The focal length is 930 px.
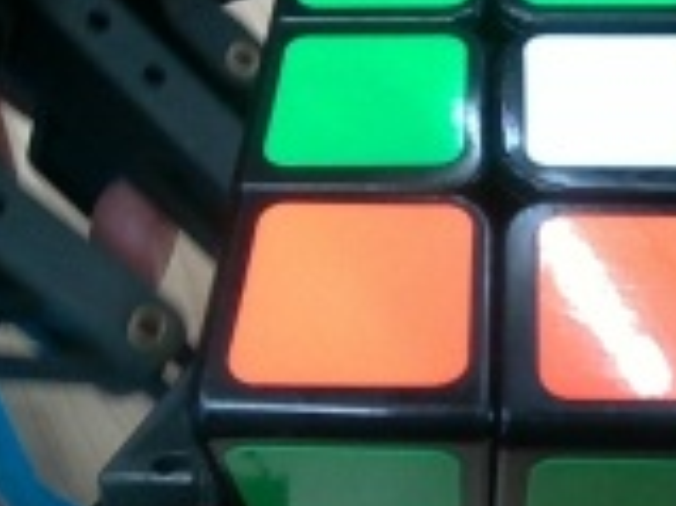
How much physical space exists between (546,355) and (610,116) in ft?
0.06

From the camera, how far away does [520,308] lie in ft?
0.17

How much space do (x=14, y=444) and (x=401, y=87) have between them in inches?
7.91

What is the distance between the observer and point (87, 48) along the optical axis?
0.443 feet

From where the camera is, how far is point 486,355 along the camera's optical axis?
5.0 cm

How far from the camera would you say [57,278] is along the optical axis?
11.9cm

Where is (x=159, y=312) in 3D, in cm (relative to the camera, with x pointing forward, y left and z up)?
(12.2, 2.2, -0.8)

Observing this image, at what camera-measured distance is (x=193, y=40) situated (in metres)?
0.14

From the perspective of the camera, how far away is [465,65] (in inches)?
2.55

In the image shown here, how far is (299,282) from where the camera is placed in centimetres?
5.4

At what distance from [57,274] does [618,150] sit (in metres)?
0.08

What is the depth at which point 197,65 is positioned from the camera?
0.14 metres

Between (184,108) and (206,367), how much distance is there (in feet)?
0.30

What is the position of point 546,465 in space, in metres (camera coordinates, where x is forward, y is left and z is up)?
(0.050, -0.012, -0.012)

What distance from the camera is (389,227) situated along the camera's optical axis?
2.21 inches

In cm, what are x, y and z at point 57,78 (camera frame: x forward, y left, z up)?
(14.5, 4.0, 2.5)

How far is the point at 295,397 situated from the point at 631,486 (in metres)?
0.02
